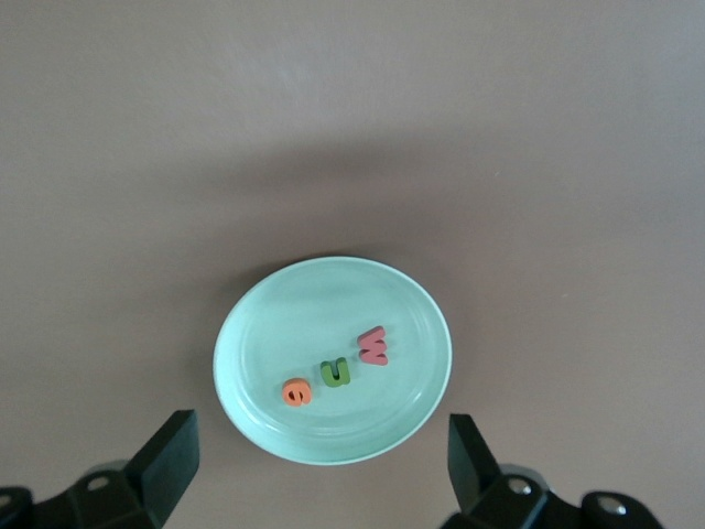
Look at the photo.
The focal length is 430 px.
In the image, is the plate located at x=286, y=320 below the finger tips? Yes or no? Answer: No
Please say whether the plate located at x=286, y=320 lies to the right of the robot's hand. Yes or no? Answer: No
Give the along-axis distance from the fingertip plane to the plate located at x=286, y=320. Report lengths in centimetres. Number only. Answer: 19.7
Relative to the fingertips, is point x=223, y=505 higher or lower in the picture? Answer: Lower
